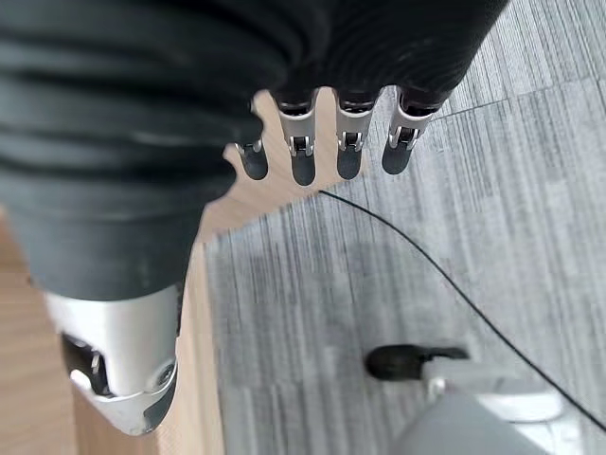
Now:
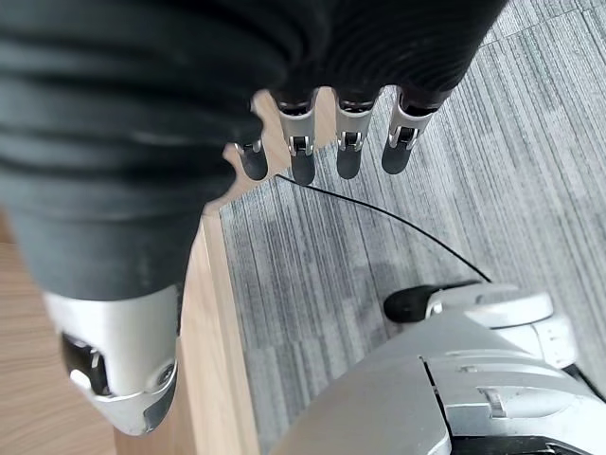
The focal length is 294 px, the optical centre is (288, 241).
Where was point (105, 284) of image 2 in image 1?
on the gripper
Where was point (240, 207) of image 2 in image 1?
[227, 240]
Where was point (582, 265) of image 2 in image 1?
[565, 344]
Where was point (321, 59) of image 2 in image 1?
on the gripper
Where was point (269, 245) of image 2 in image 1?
[253, 282]
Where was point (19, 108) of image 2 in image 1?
on the gripper
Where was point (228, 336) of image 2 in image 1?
[203, 378]
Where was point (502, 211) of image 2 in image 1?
[493, 279]
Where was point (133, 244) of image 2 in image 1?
on the gripper
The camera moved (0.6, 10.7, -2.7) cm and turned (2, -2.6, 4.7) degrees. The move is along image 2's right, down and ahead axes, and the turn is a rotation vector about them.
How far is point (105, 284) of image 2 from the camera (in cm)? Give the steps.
In image 1: it moves with the camera, so can't triangulate
Depth by eye ≈ 6.7 cm
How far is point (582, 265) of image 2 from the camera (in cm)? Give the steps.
In image 1: (565, 344)
Lens distortion: small
With the camera's turn undone = (565, 344) rotated by (-2, 2.6, -4.7) degrees = (603, 336)
Parallax in y = 336 − 265 = 71 px
Pixels from centre = 336 − 241 = 95 px
Depth = (focal length × move down − pixels from centre × move ahead) / parallax = (294 × 10.7 − 95 × (-2.7)) / 71 = (3145.8 − (-256.5)) / 71 = 3402.3 / 71 = 47.9 cm
